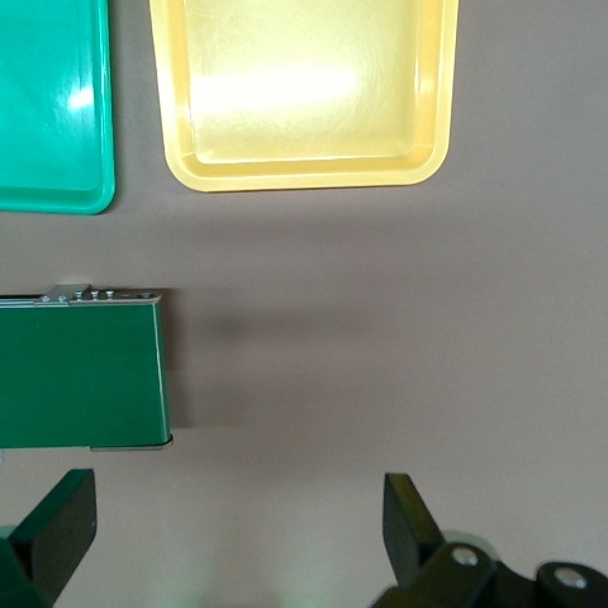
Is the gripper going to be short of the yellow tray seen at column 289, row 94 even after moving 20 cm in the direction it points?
Yes.

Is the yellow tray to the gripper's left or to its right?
Right.

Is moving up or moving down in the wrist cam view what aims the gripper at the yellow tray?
Up.

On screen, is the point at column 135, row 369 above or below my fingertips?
Above.

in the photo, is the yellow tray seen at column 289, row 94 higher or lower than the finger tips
Higher.

